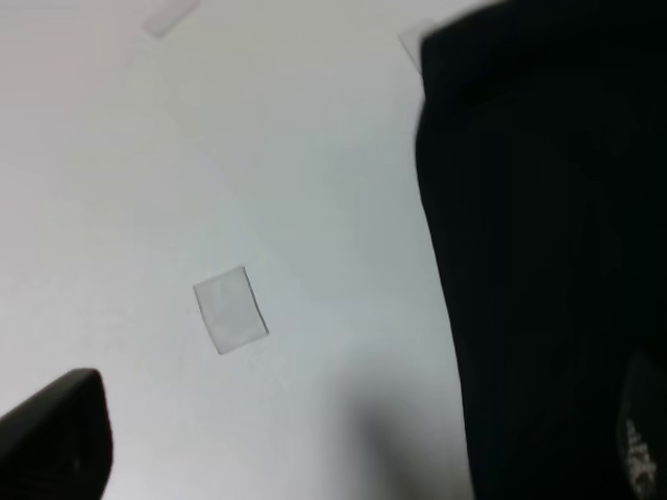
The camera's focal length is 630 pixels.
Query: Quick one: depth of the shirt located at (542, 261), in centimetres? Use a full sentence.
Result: The depth at the shirt located at (542, 261) is 23.0 cm.
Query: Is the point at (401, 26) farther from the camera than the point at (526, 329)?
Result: Yes
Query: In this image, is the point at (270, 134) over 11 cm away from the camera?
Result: Yes
